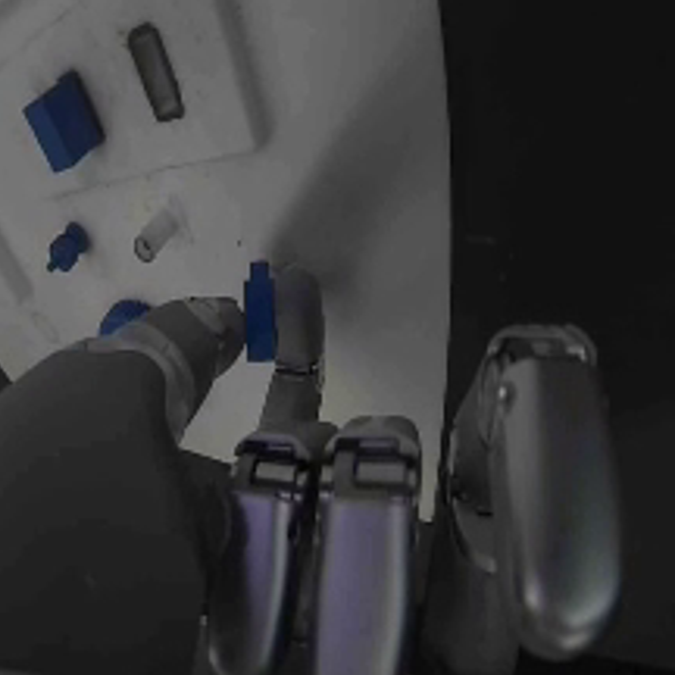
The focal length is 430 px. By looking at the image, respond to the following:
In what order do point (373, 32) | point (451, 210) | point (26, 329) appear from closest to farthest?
point (373, 32), point (451, 210), point (26, 329)

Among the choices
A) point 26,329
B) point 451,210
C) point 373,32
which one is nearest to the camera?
point 373,32

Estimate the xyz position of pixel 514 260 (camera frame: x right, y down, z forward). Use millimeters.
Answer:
(55, -19, 131)

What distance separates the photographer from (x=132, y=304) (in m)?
0.19

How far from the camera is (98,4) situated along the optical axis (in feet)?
0.32

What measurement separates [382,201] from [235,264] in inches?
2.38

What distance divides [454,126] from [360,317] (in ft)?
0.20

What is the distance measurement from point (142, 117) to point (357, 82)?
67 millimetres

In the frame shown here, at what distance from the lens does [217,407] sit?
0.22 metres

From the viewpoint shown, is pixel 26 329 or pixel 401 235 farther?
pixel 26 329

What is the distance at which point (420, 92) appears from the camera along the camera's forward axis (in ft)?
0.34

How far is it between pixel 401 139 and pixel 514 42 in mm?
36

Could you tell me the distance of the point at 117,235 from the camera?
0.546 feet

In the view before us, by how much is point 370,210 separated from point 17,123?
0.14m

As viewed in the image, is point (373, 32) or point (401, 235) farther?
point (401, 235)

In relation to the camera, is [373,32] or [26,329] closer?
[373,32]

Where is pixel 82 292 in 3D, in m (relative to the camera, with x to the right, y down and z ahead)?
(-0.133, -0.022, 0.198)

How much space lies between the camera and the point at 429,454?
0.603 ft

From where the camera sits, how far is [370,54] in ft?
0.34

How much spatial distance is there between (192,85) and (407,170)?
6.3 cm

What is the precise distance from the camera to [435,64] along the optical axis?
0.10 metres

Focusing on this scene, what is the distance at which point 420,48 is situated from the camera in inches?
3.88

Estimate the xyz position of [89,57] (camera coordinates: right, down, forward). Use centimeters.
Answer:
(-7.2, -7.4, 10.8)
